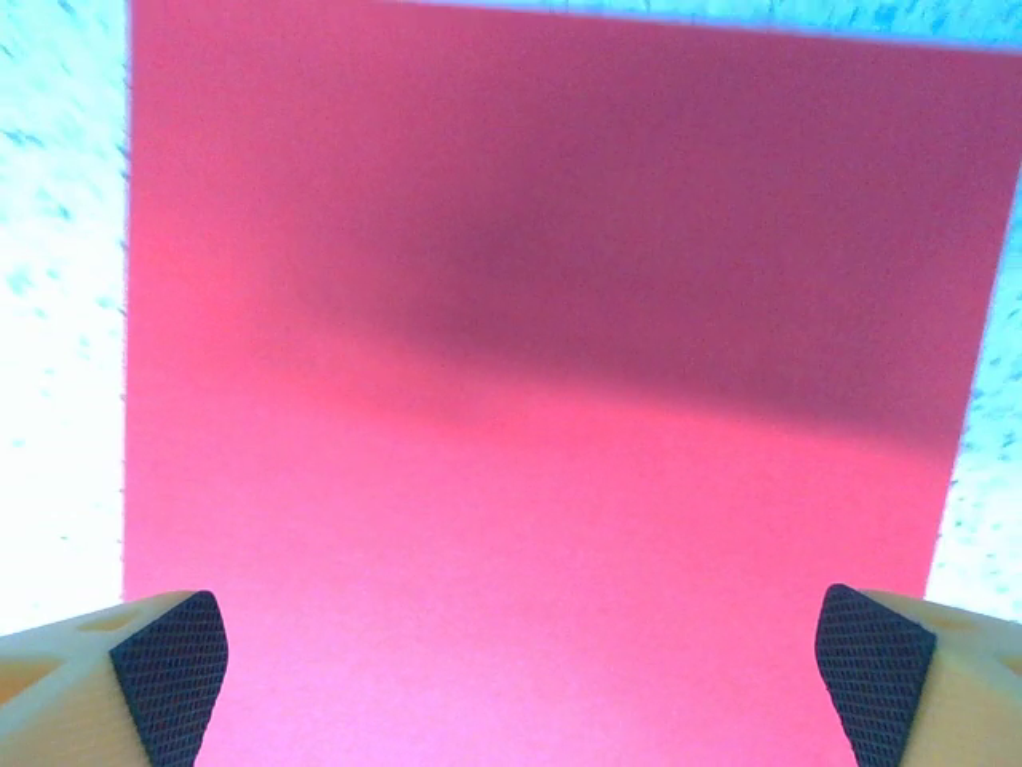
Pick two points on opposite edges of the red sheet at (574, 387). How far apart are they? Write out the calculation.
Real span ≈ 19.5 cm
Edge pixels: (129, 381), (967, 394)
Apparent span = √((967 - 129)² + (394 - 381)²) = 838 px
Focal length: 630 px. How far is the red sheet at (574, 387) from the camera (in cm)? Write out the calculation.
Distance from the camera = focal length × real span / apparent span = 630 × 19.5 / 838 = 14.7 cm
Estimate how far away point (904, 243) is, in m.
0.134
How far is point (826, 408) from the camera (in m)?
0.140
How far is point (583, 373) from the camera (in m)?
0.143
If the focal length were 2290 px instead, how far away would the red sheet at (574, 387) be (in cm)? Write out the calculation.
Distance from the camera = focal length × real span / apparent span = 2290 × 19.5 / 838 = 53.3 cm
